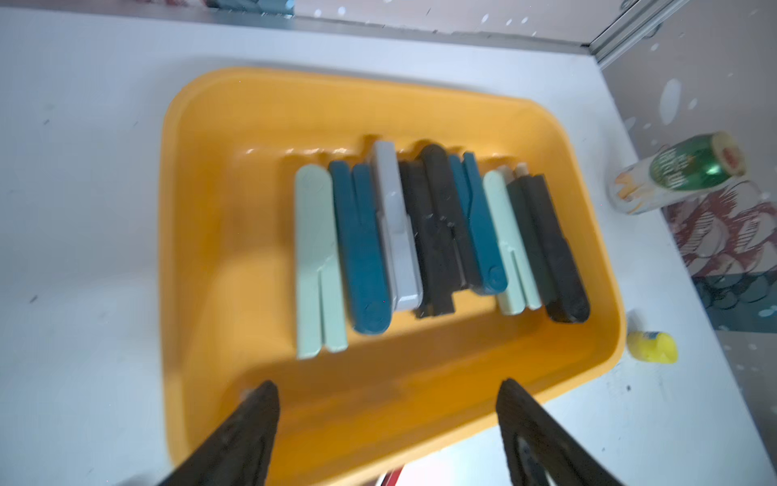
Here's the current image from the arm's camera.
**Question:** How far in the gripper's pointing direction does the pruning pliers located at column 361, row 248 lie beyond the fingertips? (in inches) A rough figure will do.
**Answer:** Approximately 5 inches.

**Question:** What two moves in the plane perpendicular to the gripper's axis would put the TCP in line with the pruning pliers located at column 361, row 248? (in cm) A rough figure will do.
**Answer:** Left by 2 centimetres and down by 2 centimetres.

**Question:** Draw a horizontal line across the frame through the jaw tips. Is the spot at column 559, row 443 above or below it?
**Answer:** Below.

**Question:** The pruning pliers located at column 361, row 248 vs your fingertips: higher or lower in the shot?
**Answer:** Higher.

